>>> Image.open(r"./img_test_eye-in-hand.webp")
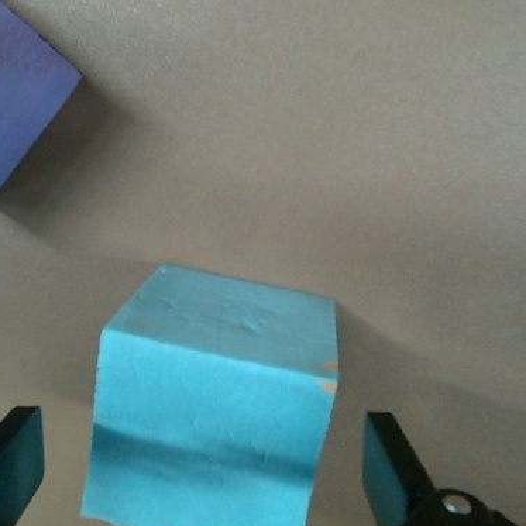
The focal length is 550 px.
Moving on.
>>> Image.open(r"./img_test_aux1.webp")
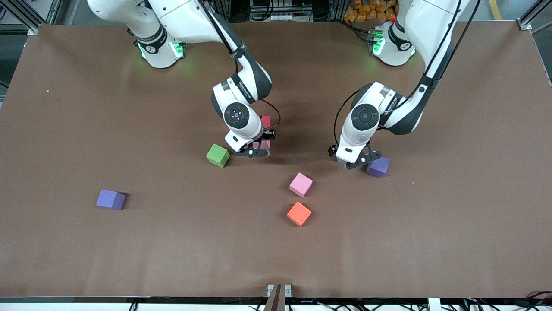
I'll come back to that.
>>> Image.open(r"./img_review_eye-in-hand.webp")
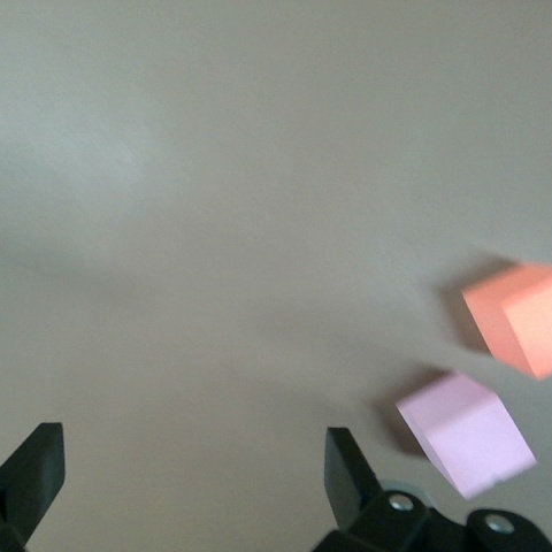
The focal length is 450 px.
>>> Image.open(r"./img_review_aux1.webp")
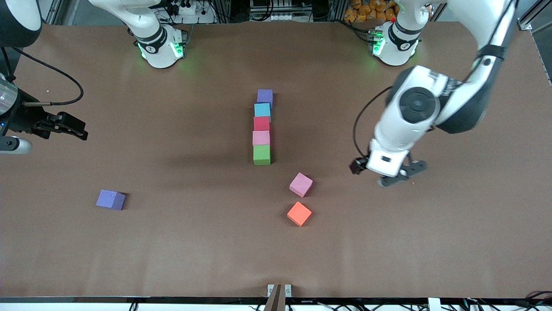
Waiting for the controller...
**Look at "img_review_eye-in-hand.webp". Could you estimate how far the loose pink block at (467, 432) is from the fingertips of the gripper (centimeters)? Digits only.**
25.6

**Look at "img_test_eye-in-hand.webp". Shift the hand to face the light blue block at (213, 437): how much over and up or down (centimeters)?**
right by 0.4 and up by 1.2

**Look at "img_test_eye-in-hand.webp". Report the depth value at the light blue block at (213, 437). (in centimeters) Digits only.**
13.8

